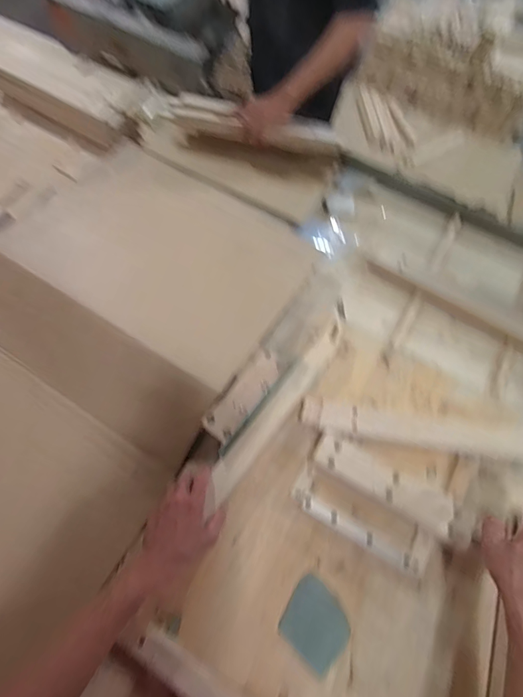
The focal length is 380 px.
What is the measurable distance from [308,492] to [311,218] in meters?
0.59

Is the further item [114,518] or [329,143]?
[329,143]

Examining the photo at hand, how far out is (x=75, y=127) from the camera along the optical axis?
0.96m

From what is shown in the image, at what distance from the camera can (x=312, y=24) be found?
0.89 metres

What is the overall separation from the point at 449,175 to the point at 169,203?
159.0 centimetres

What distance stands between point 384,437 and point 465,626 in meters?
0.28

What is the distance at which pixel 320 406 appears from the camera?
64.4cm

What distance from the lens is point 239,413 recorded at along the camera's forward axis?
0.60 meters

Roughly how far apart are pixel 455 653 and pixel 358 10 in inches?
47.90

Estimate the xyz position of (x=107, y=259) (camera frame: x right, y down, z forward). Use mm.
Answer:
(-318, -184, 777)

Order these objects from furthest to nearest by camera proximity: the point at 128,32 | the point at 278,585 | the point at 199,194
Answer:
the point at 128,32
the point at 199,194
the point at 278,585

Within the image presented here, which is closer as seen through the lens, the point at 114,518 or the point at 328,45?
the point at 114,518

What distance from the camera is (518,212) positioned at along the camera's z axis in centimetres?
181.2

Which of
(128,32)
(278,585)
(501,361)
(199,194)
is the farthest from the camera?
(128,32)

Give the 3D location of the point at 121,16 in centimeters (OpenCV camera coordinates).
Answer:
(-35.7, -84.7, 96.4)

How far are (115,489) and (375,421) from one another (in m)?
0.46

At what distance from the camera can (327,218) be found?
0.87 m

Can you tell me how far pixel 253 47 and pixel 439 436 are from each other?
1150 mm

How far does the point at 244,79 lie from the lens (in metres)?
1.14

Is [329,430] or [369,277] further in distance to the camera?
[369,277]

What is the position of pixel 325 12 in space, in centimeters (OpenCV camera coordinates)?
(14.4, -75.7, 85.0)

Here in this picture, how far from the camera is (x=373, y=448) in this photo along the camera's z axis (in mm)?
650

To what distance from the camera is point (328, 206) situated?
0.88m
